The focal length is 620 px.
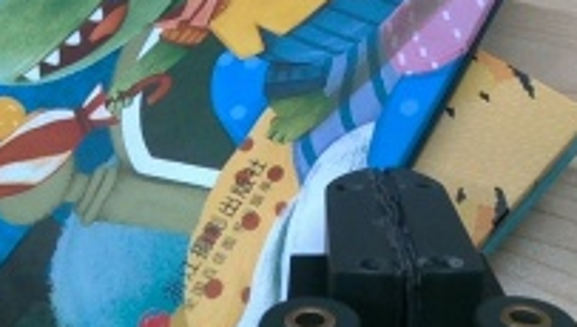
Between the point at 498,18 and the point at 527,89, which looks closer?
the point at 527,89

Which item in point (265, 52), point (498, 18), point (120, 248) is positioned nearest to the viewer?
point (120, 248)

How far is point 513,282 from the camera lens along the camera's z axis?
0.13 metres

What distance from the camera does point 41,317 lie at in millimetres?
95

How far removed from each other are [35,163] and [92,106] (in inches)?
0.60

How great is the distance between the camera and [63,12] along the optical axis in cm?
14.7

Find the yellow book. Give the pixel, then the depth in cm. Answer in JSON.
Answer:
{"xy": [501, 135], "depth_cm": 12.1}

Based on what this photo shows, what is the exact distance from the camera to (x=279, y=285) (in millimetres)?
90

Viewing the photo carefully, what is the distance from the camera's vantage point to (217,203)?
99mm

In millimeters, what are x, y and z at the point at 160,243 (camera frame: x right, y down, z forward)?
(-20, 12, 97)

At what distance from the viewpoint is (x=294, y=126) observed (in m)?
0.10

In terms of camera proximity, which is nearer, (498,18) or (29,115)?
(29,115)

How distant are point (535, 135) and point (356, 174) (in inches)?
1.86

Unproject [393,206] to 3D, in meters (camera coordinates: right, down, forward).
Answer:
(0.015, 0.006, 0.084)

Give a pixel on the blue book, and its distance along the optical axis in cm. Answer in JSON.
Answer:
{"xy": [154, 129], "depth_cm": 11.2}

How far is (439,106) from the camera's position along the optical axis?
4.36 inches

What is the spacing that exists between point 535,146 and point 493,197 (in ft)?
0.05

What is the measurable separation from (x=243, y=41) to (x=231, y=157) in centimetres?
3.0

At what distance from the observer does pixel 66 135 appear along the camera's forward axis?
118 mm
